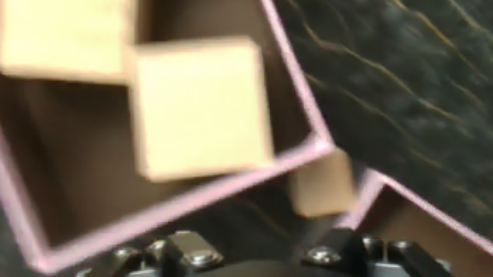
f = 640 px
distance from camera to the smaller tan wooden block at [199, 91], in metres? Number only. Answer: 0.302
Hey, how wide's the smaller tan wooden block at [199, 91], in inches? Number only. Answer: 2.5
